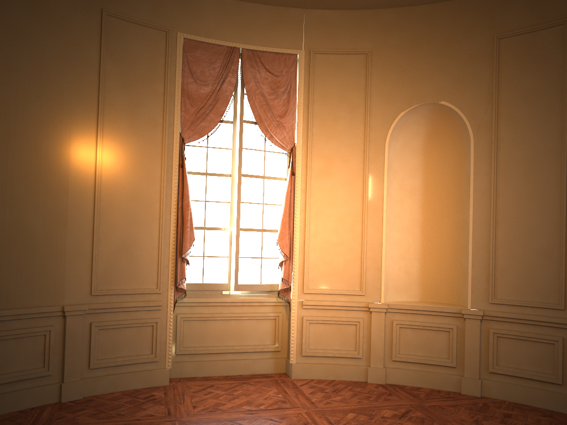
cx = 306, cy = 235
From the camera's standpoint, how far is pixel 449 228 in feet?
18.8

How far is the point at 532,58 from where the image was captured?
195 inches

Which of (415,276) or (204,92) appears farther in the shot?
(415,276)

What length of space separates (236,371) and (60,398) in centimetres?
184

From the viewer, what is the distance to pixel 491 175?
513cm

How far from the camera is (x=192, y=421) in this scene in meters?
4.13

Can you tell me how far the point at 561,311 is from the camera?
471 centimetres

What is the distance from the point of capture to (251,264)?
5670 millimetres

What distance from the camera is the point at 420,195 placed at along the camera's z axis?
5.89 metres

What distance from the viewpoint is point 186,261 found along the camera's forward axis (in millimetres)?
5222

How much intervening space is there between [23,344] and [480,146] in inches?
190

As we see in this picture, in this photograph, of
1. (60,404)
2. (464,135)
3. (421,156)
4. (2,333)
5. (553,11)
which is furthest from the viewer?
(421,156)

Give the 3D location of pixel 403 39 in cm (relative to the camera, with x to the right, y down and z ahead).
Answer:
(111, -222, 557)

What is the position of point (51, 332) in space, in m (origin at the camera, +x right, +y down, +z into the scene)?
(-2.33, 0.89, 4.49)

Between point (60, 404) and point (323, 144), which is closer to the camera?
point (60, 404)

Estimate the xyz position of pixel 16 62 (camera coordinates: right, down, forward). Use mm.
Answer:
(-2516, -1505, 4271)

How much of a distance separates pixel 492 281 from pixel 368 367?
5.38 feet

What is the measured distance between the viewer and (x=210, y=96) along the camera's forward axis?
17.6ft

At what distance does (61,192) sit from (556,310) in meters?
4.83

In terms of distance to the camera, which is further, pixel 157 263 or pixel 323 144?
pixel 323 144

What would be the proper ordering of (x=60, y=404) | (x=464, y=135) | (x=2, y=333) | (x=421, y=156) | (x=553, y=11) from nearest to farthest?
(x=2, y=333)
(x=60, y=404)
(x=553, y=11)
(x=464, y=135)
(x=421, y=156)

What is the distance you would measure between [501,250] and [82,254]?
4.18 meters

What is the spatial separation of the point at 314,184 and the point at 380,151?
0.84 m
